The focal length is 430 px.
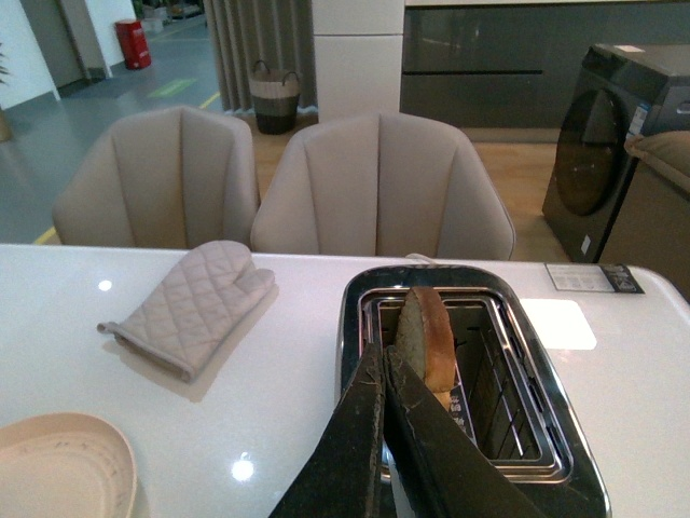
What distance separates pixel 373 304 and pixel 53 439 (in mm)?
379

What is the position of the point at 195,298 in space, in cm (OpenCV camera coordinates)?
(-21.4, 5.0, 61.6)

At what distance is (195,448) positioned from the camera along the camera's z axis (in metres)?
0.46

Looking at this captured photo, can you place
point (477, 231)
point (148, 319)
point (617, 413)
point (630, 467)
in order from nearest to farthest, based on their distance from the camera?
point (630, 467), point (617, 413), point (148, 319), point (477, 231)

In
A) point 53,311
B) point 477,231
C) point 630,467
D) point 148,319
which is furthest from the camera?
point 477,231

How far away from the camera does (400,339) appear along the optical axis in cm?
34.5

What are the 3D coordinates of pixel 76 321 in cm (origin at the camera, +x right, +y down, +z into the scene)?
(-39.5, 8.5, 62.6)

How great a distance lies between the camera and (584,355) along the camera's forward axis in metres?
0.56

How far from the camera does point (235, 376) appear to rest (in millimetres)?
541

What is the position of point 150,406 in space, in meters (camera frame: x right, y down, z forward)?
(-0.230, 0.169, 0.505)

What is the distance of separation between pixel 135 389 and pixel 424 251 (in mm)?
586

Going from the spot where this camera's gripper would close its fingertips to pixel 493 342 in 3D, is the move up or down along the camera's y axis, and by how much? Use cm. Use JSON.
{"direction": "down", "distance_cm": 4.2}

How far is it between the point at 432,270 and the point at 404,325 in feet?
0.27

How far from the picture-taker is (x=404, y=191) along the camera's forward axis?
861mm

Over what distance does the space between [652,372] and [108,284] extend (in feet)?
2.62

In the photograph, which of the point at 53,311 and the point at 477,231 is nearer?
the point at 53,311

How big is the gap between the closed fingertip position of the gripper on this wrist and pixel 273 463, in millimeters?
402

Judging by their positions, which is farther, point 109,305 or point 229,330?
point 109,305

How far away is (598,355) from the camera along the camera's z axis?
56.2 centimetres

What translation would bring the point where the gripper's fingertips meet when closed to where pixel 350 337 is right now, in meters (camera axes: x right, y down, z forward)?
(-0.003, 0.034, 0.228)

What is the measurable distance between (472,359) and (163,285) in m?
0.46

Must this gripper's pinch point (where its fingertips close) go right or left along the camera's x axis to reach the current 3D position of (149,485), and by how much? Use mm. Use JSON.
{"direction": "left", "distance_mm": 204}

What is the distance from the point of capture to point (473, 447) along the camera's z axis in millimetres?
68

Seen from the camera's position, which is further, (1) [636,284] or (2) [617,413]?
(1) [636,284]

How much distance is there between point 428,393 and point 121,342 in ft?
1.91

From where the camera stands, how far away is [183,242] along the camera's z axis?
102.1 cm

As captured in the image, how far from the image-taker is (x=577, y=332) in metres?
0.59
